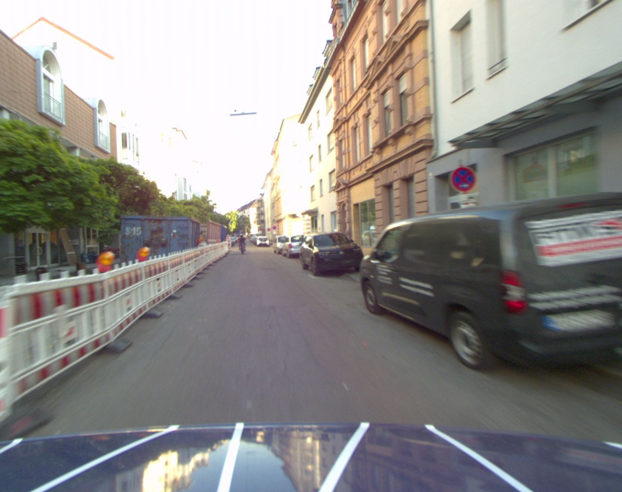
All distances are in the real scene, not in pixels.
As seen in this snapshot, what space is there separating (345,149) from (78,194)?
1649cm

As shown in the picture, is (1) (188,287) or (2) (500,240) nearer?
(2) (500,240)

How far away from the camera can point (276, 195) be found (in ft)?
230

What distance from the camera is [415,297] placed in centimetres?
536

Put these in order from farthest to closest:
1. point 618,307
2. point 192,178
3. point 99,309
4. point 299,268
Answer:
point 192,178 > point 299,268 > point 99,309 > point 618,307

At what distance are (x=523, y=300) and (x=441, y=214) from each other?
8301mm

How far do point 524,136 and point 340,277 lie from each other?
7.65 m

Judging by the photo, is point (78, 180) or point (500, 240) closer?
point (500, 240)

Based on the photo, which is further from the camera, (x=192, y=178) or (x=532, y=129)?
(x=192, y=178)

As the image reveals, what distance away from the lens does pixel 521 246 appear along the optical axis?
151 inches

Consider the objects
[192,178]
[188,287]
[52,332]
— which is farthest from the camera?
[192,178]

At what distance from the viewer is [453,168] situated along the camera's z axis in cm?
1080

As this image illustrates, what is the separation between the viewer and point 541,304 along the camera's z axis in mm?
3798

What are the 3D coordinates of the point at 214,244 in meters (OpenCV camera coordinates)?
(-6.22, -0.08, 22.36)

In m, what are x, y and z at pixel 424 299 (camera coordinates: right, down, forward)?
(1.39, 0.69, 5.22)

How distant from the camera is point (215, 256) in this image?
22.3 metres

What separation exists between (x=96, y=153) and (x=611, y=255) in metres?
28.0

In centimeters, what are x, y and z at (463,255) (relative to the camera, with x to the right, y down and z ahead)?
(160, 9, 451)

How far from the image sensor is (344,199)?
73.8 ft

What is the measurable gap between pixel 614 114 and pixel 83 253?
24.5 m

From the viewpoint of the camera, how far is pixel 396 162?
46.9 ft

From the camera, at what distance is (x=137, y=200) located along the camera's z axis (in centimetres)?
1562

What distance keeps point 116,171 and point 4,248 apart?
6.09 meters
